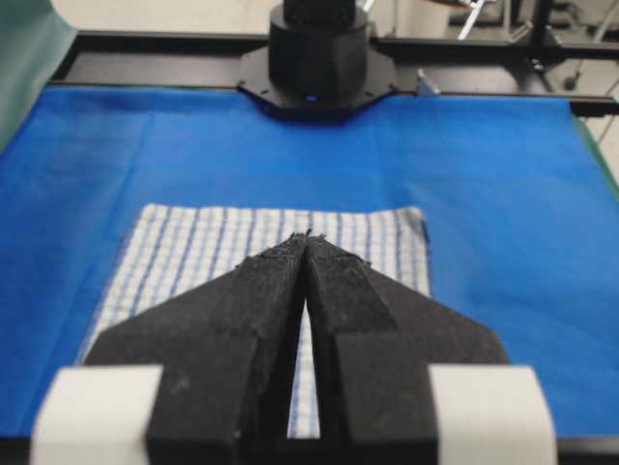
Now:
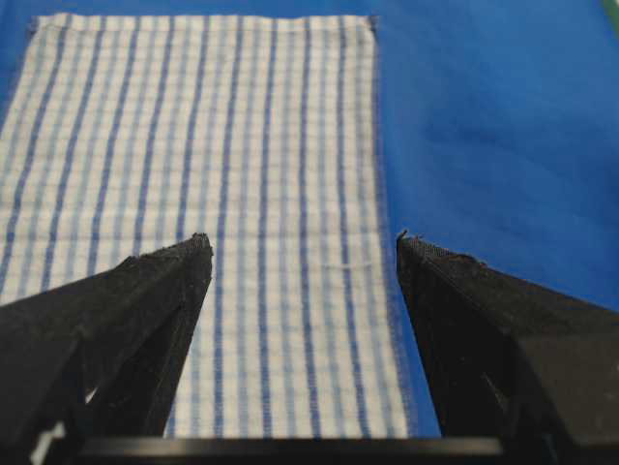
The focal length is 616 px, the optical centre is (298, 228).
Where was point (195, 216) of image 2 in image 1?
hidden
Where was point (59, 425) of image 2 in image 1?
on the gripper
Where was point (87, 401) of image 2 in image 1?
on the gripper
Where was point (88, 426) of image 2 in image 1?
on the gripper
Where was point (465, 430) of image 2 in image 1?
on the gripper
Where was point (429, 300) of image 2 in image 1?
on the gripper
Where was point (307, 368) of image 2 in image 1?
out of view
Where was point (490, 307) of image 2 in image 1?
on the gripper
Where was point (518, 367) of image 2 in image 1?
on the gripper
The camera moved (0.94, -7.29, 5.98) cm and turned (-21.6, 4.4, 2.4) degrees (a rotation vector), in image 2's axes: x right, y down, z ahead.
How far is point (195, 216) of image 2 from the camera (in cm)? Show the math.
In image 1: hidden, so can't triangulate
Estimated depth: about 39.3 cm
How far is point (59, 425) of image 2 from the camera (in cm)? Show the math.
In image 1: it moves with the camera, so can't triangulate
Estimated depth: about 8.7 cm
